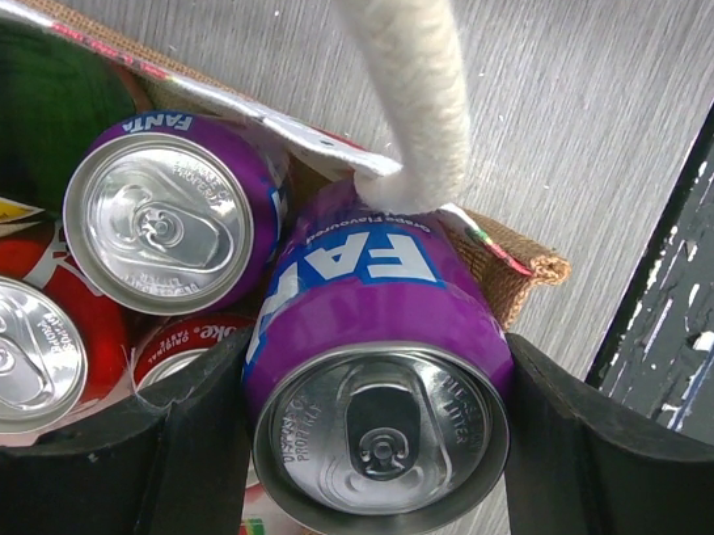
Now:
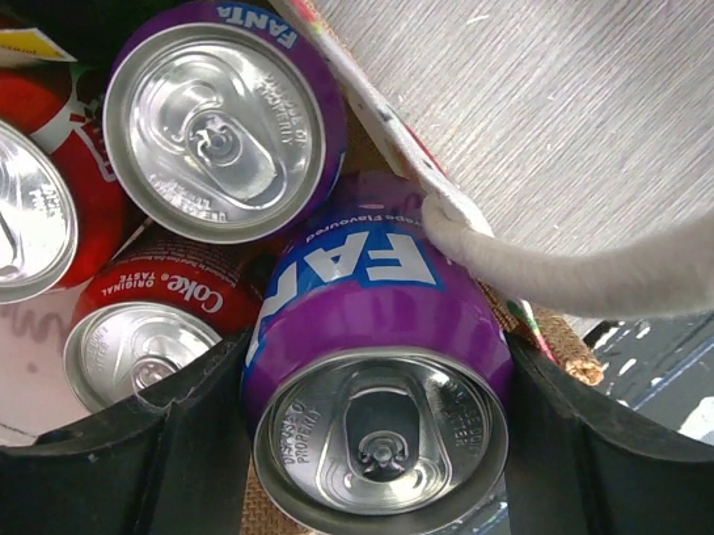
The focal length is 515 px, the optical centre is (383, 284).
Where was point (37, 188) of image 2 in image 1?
[42, 319]
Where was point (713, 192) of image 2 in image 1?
[689, 87]
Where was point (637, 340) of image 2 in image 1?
[689, 263]
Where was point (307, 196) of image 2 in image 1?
[250, 244]
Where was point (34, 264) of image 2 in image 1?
[62, 384]
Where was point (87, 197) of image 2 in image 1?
[82, 314]
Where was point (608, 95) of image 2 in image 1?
[535, 47]
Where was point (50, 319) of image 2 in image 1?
hidden
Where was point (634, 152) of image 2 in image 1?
[588, 86]
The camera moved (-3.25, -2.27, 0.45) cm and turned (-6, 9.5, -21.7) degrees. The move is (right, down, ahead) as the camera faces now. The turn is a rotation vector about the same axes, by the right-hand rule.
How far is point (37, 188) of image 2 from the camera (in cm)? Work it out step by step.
In image 1: (42, 319)
Lens distortion: small
Without the rotation = (42, 319) rotated by (6, -9.5, 21.7) degrees = (-77, 101)
Disparity in x = -77 - 37 = -114 px
Pixels from centre = -77 - 383 = -460 px
Depth = (focal length * move right - pixels from centre * move ahead) / disparity = (515 * (-3.25) - (-460) * 0.45) / (-114) = (-1673.75 - (-207)) / (-114) = -1466.75 / (-114) = 12.9 cm
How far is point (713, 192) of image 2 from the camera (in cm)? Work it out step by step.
In image 1: (689, 87)
Lens distortion: small
Without the rotation = (689, 87) rotated by (6, -9.5, 21.7) degrees = (648, 152)
Disparity in x = 648 - 713 = -65 px
Pixels from centre = 648 - 383 = 265 px
Depth = (focal length * move right - pixels from centre * move ahead) / disparity = (515 * (-3.25) - 265 * 0.45) / (-65) = (-1673.75 - 119.25) / (-65) = -1793 / (-65) = 27.6 cm
